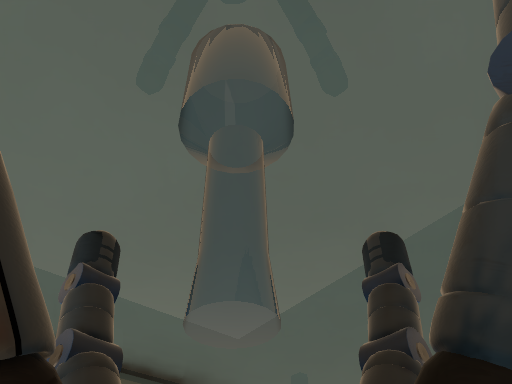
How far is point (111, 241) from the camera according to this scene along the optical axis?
0.173 m

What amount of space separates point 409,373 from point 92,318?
0.324 feet

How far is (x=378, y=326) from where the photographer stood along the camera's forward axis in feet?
0.456

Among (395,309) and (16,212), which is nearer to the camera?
(16,212)

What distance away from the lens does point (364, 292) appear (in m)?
0.161

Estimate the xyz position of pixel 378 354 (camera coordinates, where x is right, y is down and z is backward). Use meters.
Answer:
(0.037, 0.049, -0.126)

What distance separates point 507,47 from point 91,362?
4.87 inches

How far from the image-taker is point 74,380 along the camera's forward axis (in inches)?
4.42

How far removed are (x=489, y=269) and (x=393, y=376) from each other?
7.9 centimetres

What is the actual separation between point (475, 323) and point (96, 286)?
5.24 inches

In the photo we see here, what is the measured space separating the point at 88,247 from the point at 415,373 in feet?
0.408

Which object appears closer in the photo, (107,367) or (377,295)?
(107,367)

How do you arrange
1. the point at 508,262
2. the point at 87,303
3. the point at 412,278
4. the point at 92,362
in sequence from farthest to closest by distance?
1. the point at 412,278
2. the point at 87,303
3. the point at 92,362
4. the point at 508,262

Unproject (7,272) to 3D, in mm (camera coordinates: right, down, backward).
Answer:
(-29, 9, -48)

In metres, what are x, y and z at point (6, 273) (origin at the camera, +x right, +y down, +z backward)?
(-0.029, 0.009, -0.048)

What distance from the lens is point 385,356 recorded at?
0.124 meters

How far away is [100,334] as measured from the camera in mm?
134

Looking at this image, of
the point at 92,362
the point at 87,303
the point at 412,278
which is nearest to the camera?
the point at 92,362

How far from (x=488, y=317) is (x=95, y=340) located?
0.118 metres

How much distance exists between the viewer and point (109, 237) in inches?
6.84

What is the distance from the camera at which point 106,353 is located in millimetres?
129

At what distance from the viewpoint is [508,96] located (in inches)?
2.36

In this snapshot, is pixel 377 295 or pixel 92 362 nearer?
pixel 92 362
